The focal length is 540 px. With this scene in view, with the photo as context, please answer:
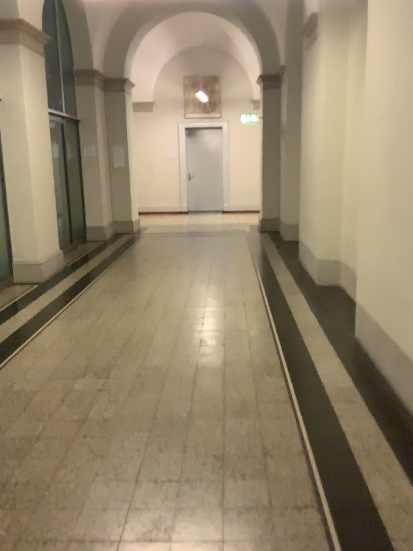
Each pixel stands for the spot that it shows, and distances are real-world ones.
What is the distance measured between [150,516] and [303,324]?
9.19ft

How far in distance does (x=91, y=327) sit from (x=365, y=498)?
121 inches

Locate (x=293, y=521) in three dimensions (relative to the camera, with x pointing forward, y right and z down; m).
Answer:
(2.20, 0.35, 1.00)

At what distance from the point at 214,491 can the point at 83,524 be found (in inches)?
22.4

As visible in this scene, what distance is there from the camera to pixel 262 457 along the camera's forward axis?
8.79 feet

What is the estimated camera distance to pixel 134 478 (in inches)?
99.6

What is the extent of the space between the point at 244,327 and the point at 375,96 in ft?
7.04

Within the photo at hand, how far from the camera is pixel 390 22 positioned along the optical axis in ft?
10.9

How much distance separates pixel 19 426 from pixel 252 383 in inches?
56.7

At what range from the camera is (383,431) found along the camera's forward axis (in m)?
2.87

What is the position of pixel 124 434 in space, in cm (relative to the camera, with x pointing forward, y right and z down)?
(293, -44, 85)

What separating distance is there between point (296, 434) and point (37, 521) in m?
1.34

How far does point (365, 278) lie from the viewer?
4.13m

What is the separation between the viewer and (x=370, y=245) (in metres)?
3.99

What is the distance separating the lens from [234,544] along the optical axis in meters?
2.08

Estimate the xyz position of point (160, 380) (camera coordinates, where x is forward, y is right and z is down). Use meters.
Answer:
(3.62, -0.31, 0.70)

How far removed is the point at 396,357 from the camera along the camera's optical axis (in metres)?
3.34

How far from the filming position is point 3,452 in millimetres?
2783
